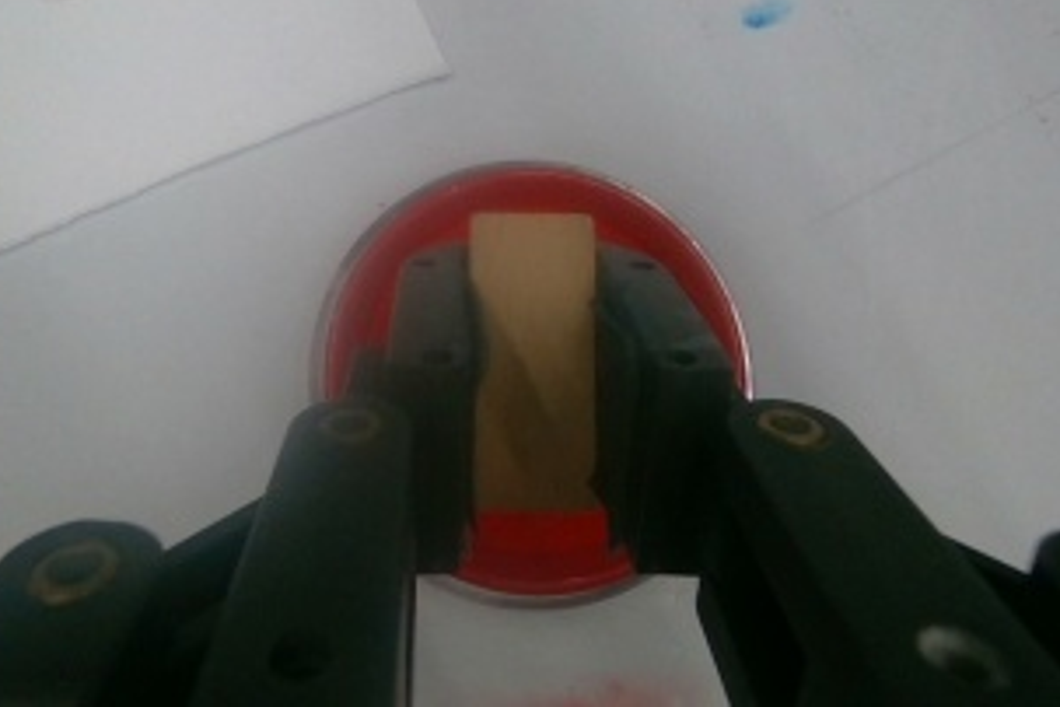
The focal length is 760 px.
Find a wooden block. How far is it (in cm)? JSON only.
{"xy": [530, 246], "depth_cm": 9.7}
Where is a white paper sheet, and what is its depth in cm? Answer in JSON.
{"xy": [19, 33], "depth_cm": 15.4}
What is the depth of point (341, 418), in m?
0.07
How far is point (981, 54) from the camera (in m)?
0.17
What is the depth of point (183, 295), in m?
0.15
